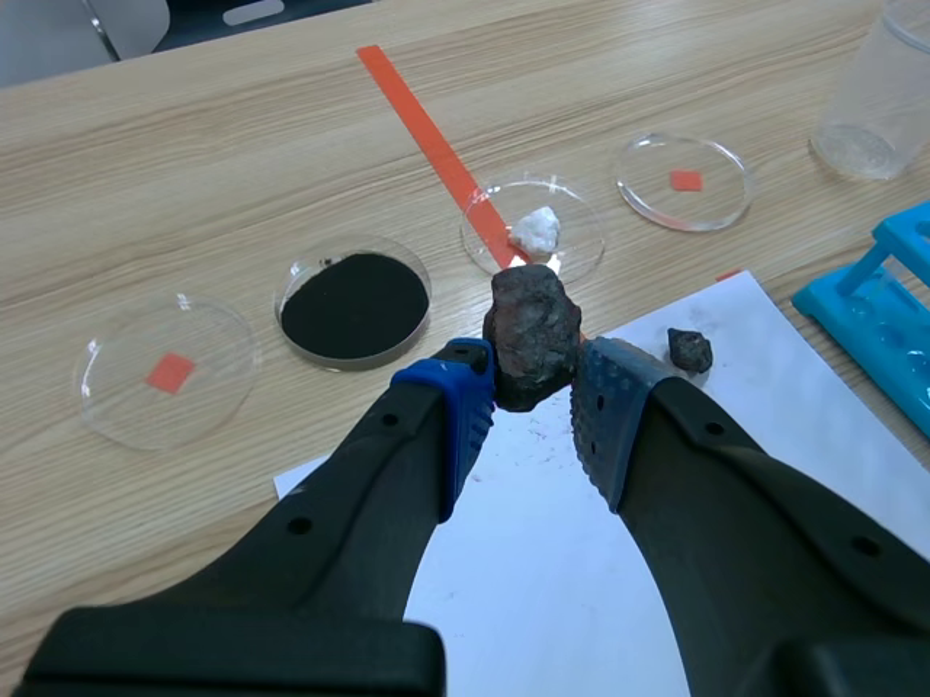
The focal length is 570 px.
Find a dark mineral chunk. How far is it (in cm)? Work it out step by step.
Pixel: (531, 320)
Opposite edges: (484, 338), (579, 338)
Size in the image = 579 - 484 = 95 px
Physical size: about 2.3 cm
Distance = focal length * physical size / size in the image = 570 * 2.3 / 95 = 13.8 cm
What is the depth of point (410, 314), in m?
0.317
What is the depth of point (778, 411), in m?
0.297
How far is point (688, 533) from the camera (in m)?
0.101
